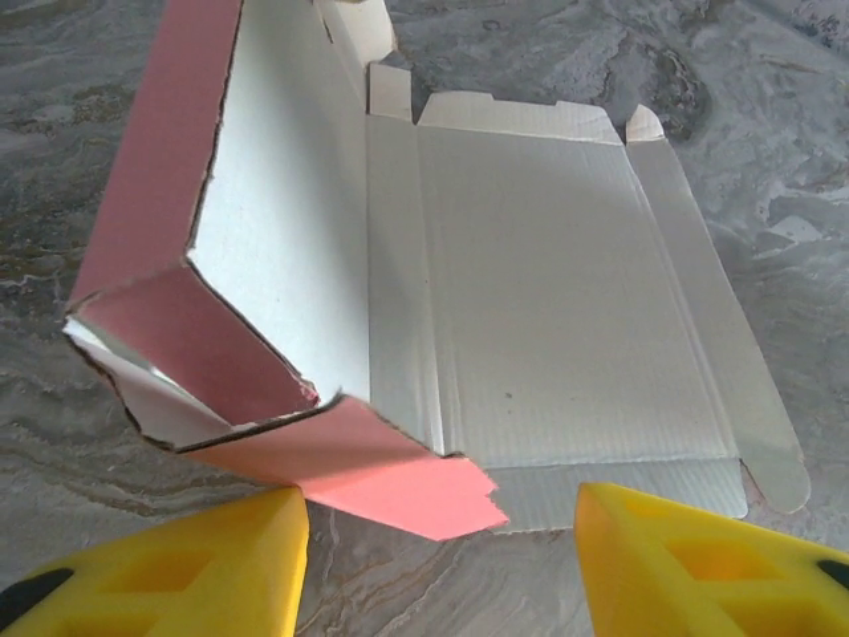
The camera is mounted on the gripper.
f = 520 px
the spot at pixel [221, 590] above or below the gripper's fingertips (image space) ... Below.
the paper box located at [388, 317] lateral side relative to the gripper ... Left.
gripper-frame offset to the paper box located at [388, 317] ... 0.8 inches to the left, 1.0 inches down, 5.3 inches forward.
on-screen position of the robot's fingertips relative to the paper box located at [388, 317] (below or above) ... Below.
